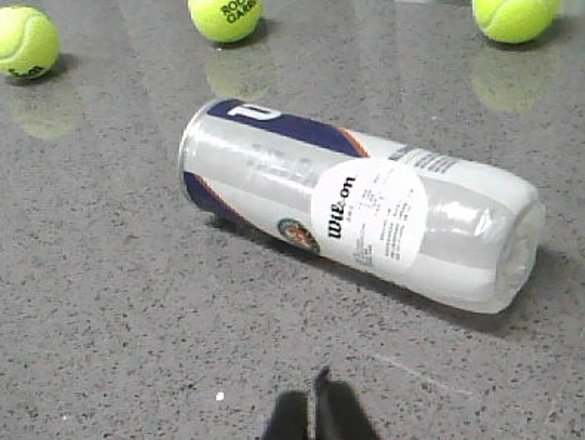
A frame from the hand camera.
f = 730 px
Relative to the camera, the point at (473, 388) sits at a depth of 14 inches.
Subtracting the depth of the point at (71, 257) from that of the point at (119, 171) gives 3 inches.
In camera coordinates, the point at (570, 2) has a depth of 25 inches.
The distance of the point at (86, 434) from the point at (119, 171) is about 10 inches.
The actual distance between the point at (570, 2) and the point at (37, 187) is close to 19 inches.
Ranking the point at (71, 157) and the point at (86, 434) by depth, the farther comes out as the point at (71, 157).
